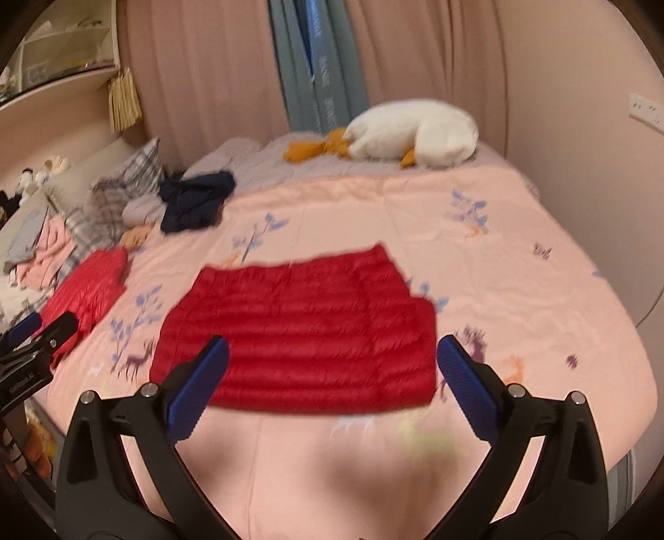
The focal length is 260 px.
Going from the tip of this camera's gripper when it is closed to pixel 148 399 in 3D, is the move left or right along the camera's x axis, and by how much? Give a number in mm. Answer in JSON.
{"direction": "left", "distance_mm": 61}

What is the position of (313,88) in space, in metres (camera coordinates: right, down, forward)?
(-0.104, -0.969, 1.164)

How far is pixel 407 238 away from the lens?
1.859ft

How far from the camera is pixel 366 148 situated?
0.826m

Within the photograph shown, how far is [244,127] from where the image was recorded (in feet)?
4.350

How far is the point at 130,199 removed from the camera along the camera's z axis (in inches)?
36.82

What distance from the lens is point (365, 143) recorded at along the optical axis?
811 millimetres

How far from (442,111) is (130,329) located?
1121 millimetres

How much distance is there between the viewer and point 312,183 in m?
0.756

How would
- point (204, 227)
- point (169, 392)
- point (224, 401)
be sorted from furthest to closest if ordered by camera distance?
point (204, 227)
point (224, 401)
point (169, 392)

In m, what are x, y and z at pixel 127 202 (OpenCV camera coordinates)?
(-0.988, -0.298, 0.904)

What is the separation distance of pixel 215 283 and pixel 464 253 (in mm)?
506

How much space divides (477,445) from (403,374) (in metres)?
0.143

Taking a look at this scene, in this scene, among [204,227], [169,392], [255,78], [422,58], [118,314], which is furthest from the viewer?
[255,78]

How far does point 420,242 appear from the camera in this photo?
0.546m

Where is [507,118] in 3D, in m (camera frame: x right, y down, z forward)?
(1.051, -0.877, 1.080)

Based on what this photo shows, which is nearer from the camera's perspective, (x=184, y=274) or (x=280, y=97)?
(x=184, y=274)

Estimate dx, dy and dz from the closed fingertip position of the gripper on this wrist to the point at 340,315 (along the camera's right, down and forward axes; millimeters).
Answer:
(8, 32, 206)

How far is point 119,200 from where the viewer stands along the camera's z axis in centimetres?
84.7

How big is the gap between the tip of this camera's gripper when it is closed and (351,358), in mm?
186

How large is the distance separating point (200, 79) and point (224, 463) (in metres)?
1.749

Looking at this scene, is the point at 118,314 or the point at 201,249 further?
the point at 201,249

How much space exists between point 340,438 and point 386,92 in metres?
1.473

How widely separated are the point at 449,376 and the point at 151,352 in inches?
21.39

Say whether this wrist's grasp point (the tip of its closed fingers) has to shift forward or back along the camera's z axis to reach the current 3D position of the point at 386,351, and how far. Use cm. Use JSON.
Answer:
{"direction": "forward", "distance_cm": 17.0}

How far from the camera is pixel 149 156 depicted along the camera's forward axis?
1.059 m

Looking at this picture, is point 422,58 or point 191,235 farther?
point 422,58
